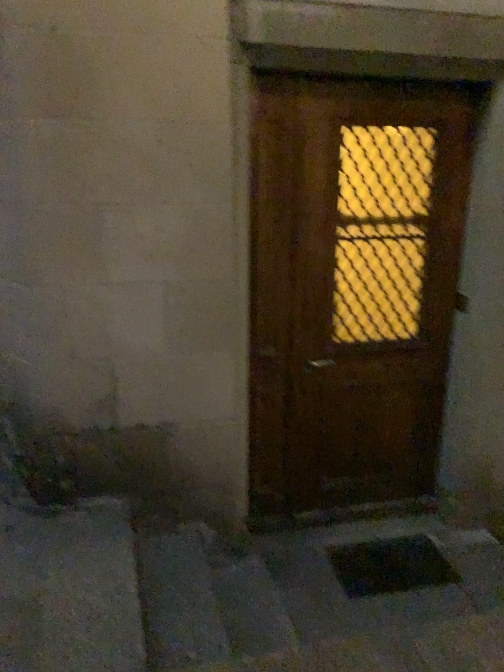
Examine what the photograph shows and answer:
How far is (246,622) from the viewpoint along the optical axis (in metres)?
2.12

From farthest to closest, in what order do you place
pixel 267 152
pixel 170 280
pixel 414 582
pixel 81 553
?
pixel 414 582, pixel 267 152, pixel 170 280, pixel 81 553

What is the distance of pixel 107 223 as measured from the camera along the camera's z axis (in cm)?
215

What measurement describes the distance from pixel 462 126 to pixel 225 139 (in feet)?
3.99

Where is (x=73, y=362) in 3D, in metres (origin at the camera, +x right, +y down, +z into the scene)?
(-0.71, 0.13, 2.22)

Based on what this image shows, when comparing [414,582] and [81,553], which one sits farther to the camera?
[414,582]

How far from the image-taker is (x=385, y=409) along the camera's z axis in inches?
116

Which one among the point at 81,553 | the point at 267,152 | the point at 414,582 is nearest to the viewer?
the point at 81,553

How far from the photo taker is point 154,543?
2.33 meters

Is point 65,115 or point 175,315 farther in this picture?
point 175,315

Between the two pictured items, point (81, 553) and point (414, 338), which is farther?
point (414, 338)

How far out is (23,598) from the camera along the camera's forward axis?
178cm

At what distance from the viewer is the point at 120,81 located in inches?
81.3

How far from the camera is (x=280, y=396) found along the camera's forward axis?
2.81 meters

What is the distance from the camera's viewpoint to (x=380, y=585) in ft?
8.85

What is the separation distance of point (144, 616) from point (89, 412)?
80 centimetres

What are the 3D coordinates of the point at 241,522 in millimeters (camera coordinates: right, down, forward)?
(-44, 910, 2625)

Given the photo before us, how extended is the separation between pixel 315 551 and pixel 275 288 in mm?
1399

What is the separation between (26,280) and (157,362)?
61 cm

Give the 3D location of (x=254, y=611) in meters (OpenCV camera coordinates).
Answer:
(0.01, 1.13, 2.22)

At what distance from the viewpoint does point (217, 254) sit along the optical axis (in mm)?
2277

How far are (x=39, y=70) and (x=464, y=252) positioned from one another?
80.6 inches

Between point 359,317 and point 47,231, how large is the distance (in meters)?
1.52
